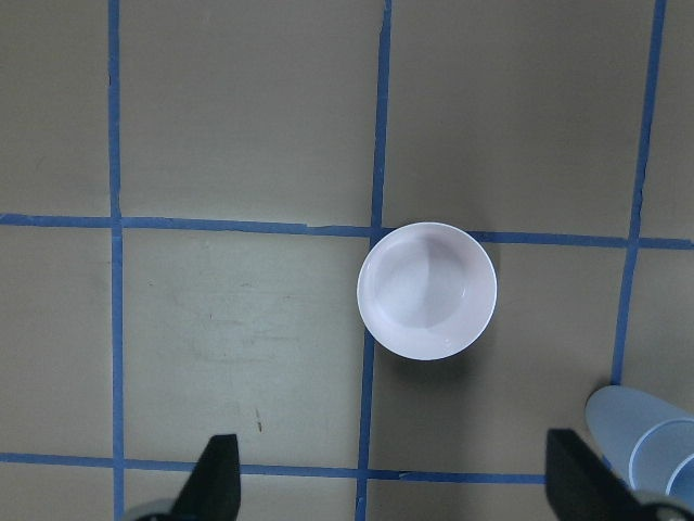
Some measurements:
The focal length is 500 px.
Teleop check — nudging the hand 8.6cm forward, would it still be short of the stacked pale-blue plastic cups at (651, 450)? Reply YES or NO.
YES
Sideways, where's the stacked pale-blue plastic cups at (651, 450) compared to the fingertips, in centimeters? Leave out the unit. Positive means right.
+21.3
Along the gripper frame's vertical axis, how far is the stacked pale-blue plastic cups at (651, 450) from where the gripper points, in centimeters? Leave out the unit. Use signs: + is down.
+10.9
